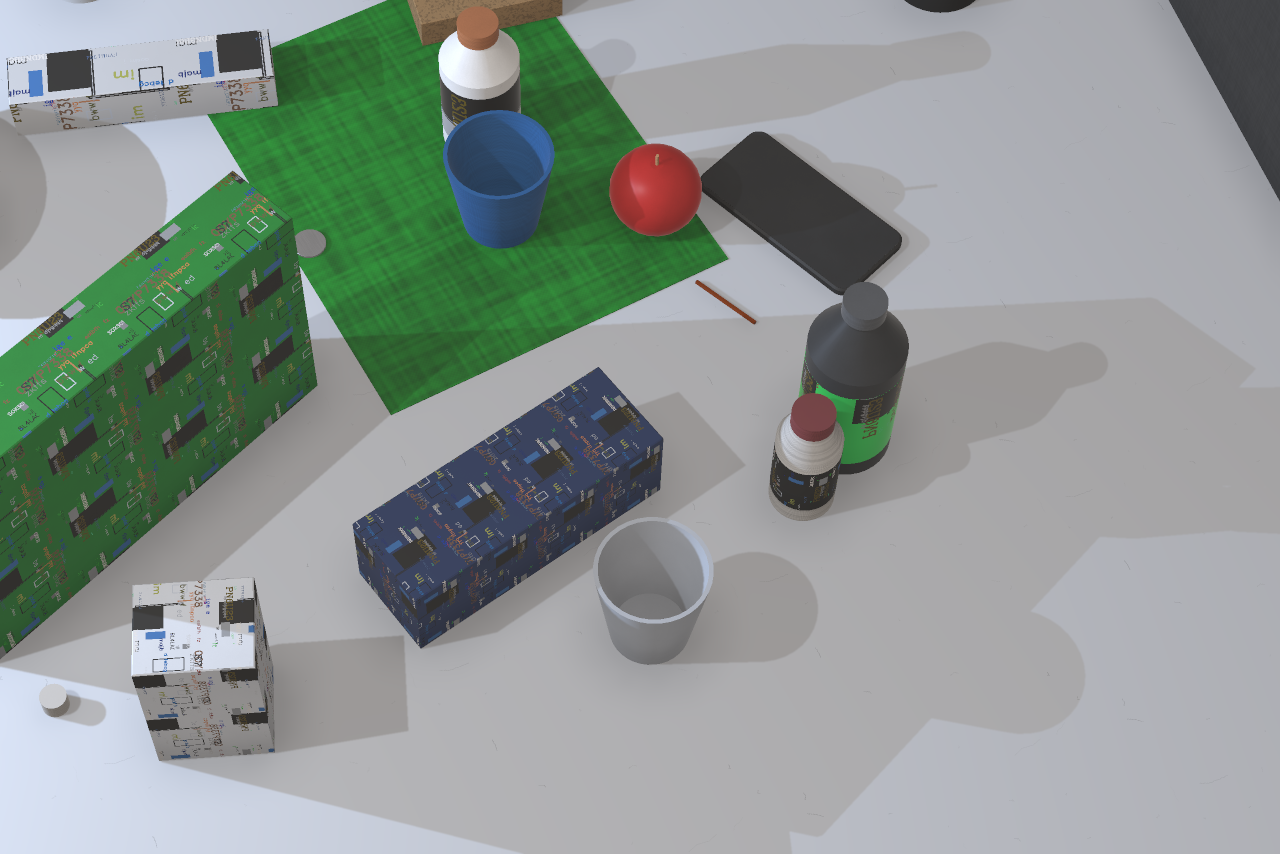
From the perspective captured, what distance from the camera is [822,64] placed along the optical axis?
200.3 centimetres

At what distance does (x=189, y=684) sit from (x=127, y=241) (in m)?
0.435

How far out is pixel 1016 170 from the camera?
1.955 metres

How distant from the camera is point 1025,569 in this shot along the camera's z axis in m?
1.778

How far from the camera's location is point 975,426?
183.6 cm

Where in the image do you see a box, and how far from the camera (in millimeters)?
(508,506), 1711 millimeters

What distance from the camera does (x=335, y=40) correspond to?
2002 millimetres

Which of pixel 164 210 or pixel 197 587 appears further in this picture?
pixel 164 210

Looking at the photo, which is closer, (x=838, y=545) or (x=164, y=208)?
(x=838, y=545)

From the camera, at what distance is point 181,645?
158.9 centimetres

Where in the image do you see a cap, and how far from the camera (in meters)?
[54,700], 1.693 meters

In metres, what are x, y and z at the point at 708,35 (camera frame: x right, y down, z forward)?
(0.053, -0.305, 2.015)

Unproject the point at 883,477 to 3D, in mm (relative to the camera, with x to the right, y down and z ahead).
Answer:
(170, 35, 1813)

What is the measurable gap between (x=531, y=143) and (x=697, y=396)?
0.223m

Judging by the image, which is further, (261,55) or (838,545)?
(261,55)

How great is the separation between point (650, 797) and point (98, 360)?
17.74 inches

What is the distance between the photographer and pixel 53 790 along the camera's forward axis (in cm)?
167.5

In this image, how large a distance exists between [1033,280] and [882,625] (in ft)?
1.021

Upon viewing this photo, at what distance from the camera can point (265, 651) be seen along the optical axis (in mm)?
1668
